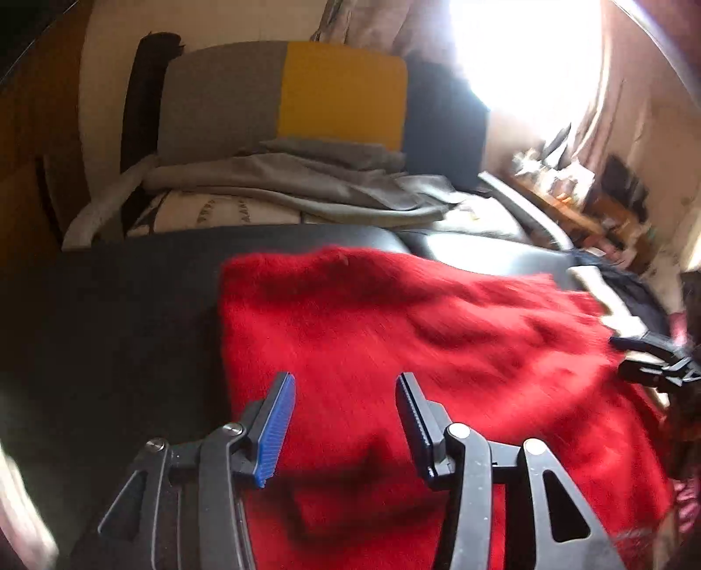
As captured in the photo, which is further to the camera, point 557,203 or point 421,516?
point 557,203

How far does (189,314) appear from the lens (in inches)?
7.71

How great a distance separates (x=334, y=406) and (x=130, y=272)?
0.824 feet

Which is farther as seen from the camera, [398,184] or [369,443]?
[398,184]

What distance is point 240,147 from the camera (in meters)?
0.639

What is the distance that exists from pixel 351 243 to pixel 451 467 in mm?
268

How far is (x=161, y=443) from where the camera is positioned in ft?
0.214

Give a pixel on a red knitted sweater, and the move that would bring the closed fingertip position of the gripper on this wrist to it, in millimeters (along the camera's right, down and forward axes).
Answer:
[416, 342], offset (47, -10, 43)

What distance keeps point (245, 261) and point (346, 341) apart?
9.9 cm

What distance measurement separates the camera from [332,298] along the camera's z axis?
0.194 m

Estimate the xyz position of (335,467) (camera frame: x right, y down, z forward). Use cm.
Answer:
(-0.5, 7.9, 11.5)

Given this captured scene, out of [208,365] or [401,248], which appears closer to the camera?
[208,365]

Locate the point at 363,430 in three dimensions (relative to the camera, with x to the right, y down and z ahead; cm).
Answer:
(0.9, 6.3, 12.6)

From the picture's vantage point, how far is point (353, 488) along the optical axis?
11.1 centimetres

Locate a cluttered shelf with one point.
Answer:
[583,193]

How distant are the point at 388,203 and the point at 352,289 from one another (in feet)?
1.534

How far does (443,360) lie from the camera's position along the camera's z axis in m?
0.163

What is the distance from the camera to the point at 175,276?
223 millimetres

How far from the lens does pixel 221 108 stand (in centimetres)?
55.8
